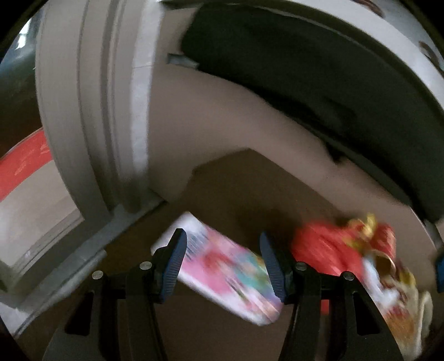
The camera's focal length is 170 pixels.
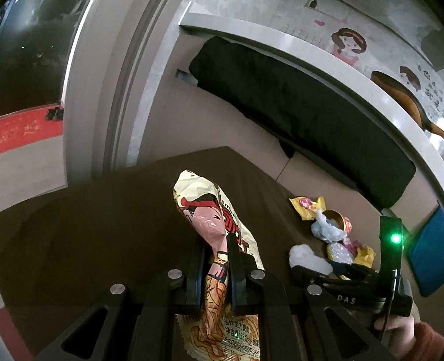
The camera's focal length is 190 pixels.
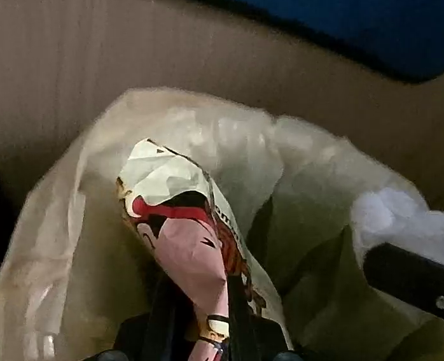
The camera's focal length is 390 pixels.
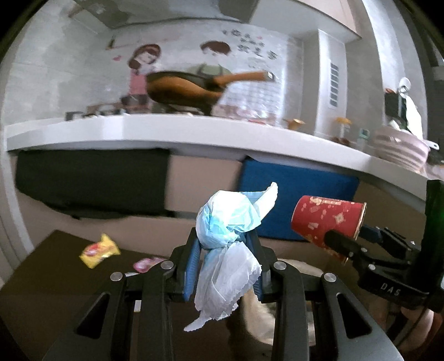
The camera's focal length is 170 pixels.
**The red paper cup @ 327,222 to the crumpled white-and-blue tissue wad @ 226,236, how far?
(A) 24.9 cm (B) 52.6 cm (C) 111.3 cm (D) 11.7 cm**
(D)

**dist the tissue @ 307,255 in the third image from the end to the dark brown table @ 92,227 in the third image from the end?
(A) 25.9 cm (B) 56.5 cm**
(A)

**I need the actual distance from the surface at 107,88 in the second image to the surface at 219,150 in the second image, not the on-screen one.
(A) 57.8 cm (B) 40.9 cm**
(B)

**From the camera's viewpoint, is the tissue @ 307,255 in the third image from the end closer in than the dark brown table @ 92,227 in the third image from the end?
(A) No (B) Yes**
(A)

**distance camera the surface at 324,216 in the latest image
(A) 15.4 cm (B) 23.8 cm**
(A)

